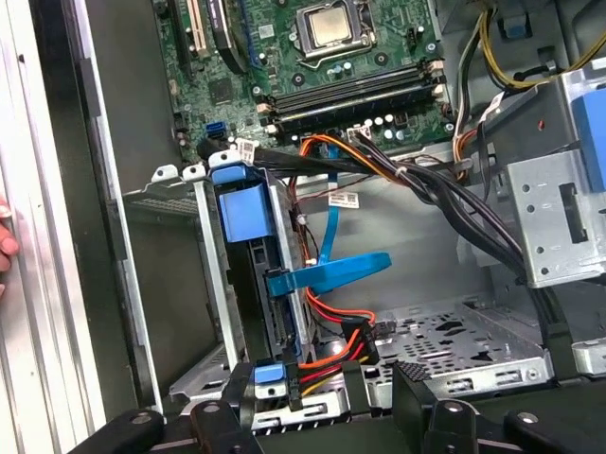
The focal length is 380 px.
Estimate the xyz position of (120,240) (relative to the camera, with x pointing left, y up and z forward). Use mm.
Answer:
(94, -4, 194)

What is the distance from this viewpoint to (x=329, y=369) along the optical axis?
0.586ft

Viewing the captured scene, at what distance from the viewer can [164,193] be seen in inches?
8.84

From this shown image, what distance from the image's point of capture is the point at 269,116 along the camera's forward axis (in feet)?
1.086

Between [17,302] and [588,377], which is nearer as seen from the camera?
[588,377]

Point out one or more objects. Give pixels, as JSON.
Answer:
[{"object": "cables", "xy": [417, 174]}]

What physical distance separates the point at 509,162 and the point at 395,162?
3.02 inches

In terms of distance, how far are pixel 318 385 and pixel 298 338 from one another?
0.033 meters

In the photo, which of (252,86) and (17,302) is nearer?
(252,86)

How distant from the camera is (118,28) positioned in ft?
0.902

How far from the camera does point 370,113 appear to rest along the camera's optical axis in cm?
32.3

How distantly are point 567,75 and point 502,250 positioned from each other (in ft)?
0.306

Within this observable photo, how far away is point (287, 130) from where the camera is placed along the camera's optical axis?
0.329 m

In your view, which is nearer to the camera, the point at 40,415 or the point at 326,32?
the point at 326,32

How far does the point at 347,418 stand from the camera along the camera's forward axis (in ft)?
0.587

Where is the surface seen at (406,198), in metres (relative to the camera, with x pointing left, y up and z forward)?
(-0.097, 0.032, 0.345)

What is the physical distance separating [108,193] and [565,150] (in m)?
0.232

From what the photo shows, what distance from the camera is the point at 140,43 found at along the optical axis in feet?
1.016
